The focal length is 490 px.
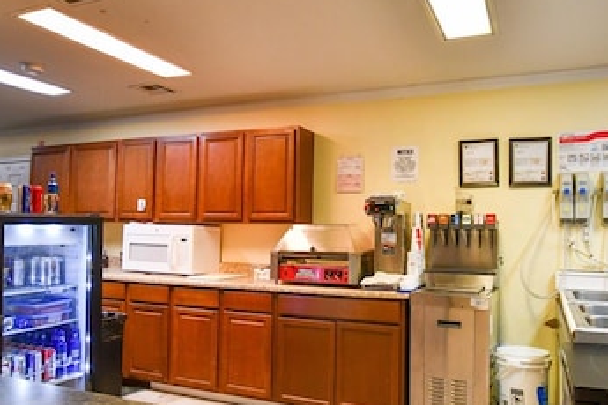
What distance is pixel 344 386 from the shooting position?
3.34m

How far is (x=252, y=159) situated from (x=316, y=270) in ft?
3.77

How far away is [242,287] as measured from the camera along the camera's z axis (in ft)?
12.2

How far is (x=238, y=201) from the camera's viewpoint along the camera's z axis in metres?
4.21

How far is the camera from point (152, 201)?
15.2 ft

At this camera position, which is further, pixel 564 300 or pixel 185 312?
pixel 185 312

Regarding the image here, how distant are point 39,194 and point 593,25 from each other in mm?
3150

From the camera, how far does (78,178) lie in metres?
5.02

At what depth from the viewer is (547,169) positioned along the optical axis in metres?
3.52

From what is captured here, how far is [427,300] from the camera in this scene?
3.14 meters

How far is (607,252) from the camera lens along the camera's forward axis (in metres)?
3.35

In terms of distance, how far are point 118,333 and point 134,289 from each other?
1.07m

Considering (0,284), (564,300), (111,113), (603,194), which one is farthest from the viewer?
(111,113)

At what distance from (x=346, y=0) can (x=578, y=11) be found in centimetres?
123

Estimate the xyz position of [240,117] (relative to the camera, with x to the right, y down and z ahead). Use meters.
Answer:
(-0.57, -0.78, 4.59)

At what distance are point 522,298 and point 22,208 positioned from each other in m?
3.25

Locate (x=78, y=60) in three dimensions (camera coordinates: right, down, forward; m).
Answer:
(-1.57, -0.99, 3.54)

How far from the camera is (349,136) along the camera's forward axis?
4198mm

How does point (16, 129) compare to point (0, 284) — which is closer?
point (0, 284)

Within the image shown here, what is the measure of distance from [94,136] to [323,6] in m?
3.68

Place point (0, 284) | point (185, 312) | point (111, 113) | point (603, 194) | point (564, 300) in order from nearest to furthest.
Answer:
point (0, 284) < point (564, 300) < point (603, 194) < point (185, 312) < point (111, 113)

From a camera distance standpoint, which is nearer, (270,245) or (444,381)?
(444,381)

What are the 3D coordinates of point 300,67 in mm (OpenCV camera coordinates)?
(-18, -964, 3565)
